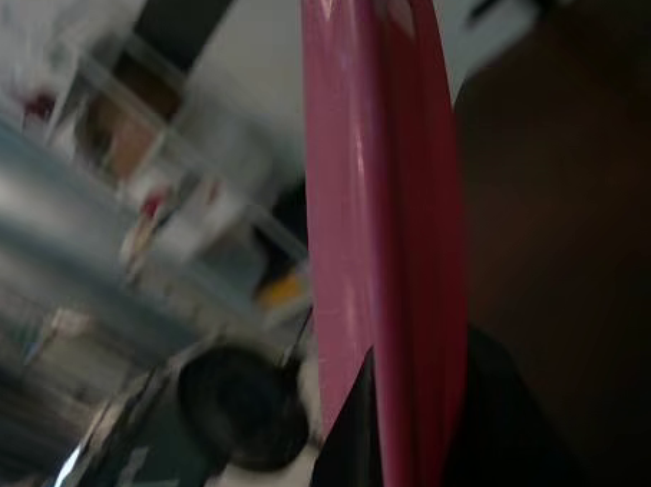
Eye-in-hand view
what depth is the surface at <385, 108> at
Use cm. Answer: 6.5 cm
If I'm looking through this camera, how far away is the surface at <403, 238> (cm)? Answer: 6.2 cm
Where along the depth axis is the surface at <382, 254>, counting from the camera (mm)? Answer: 61 mm
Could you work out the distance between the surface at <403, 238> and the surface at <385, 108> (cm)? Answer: 1.5 cm
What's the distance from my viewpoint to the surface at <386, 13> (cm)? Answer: 7.1 cm
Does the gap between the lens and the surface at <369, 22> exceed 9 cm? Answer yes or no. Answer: no
